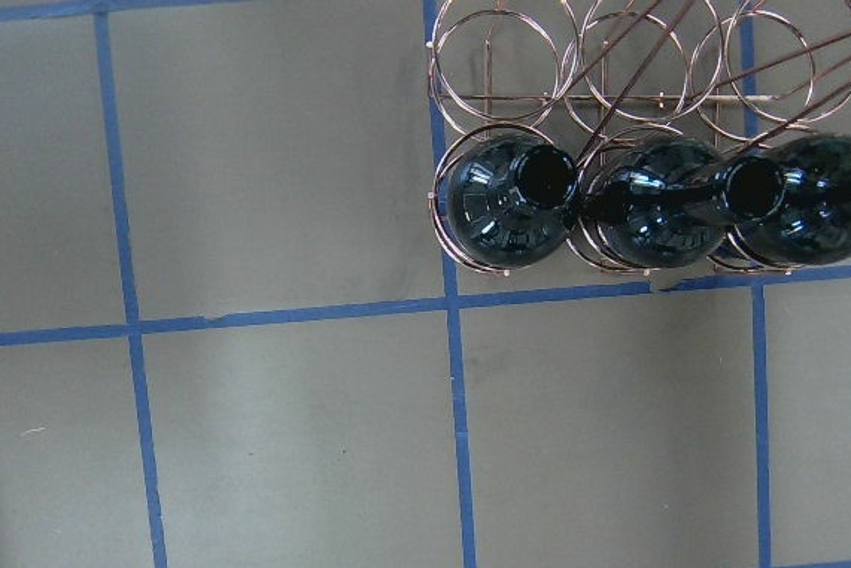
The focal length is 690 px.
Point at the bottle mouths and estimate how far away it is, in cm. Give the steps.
Position in the image: (541, 178)
Edges: (531, 201), (561, 151)
Span in pixels = √((561 - 531)² + (201 - 151)²) = 58 px
Real span ≈ 2.8 cm
Distance = focal length · real span / span in pixels = 690 · 2.8 / 58 = 33.3 cm
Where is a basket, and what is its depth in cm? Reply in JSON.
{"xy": [489, 61], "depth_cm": 51.1}
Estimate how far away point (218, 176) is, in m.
0.515
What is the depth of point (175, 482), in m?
0.537
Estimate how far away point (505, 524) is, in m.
0.547
